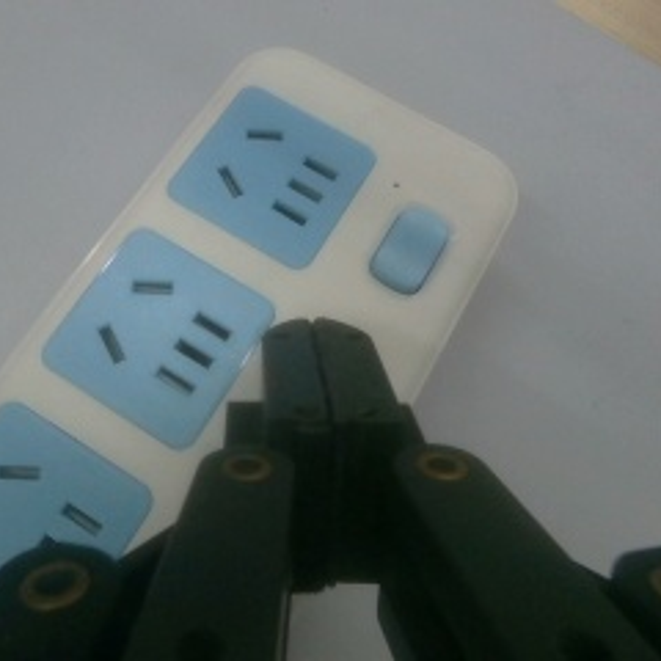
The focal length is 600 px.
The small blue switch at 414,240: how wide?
Approximately 0.4 inches.
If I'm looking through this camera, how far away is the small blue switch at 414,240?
It's roughly 5.0 inches from the lens.
